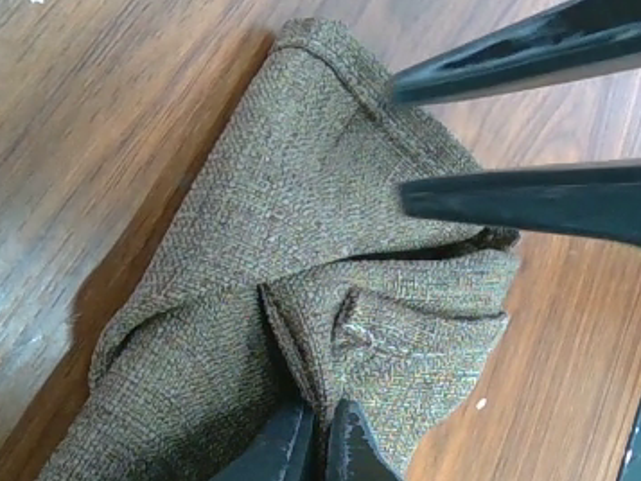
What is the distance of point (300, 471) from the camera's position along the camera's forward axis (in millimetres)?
100

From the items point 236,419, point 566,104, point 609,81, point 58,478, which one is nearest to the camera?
point 58,478

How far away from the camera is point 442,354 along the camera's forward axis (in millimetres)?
152

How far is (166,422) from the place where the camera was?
4.75 inches

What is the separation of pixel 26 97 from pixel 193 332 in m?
0.05

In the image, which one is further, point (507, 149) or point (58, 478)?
point (507, 149)

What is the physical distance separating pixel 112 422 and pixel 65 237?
0.102 feet

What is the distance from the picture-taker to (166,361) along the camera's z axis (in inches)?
4.76

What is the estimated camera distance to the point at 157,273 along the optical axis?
12.2cm

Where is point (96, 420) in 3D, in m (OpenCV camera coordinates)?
(-0.036, 0.029, 0.114)

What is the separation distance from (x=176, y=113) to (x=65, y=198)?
1.07 inches

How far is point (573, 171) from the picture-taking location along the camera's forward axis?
97mm

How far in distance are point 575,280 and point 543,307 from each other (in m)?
0.03

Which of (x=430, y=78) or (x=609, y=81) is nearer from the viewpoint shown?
(x=430, y=78)

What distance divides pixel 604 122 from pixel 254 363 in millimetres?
223

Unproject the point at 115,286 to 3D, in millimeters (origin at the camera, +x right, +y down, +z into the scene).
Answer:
(-35, 8, 124)

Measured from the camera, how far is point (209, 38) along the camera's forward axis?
0.14 meters

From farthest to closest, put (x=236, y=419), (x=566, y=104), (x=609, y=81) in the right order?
1. (x=609, y=81)
2. (x=566, y=104)
3. (x=236, y=419)

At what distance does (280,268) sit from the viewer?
0.430ft

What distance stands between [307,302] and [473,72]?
2.02 inches

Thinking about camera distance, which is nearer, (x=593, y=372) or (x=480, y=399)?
(x=480, y=399)

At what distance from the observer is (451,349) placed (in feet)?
0.50

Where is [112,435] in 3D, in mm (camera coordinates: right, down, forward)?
(-34, 32, 114)
